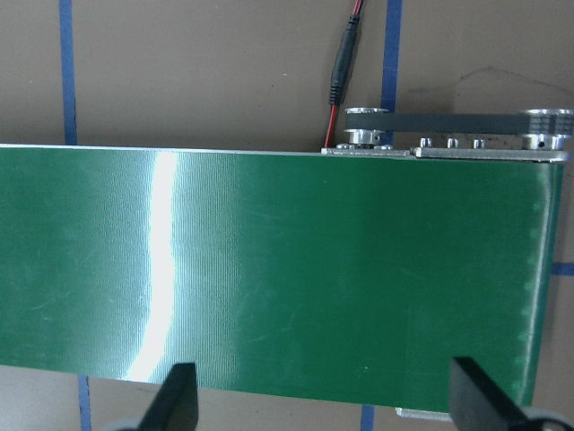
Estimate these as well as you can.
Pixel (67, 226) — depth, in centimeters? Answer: approximately 26.4 centimeters
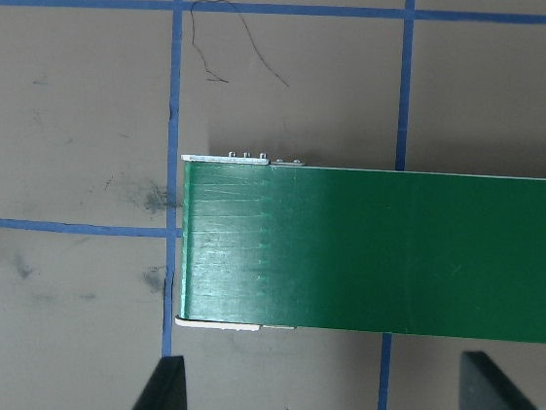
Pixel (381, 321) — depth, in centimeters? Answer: approximately 41.2 centimeters
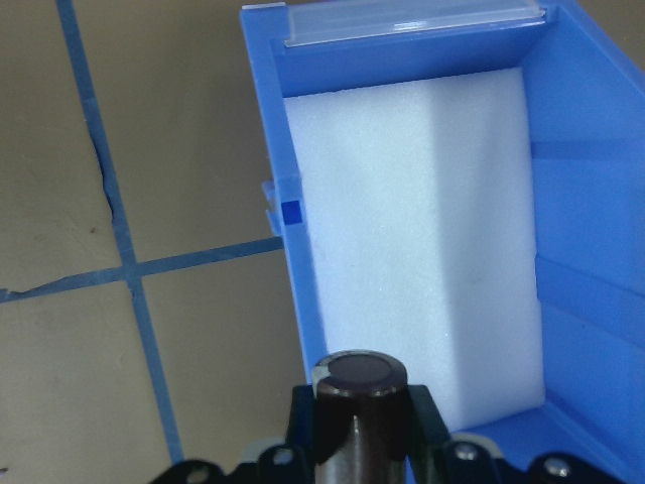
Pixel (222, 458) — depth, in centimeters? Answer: approximately 36.5 centimeters
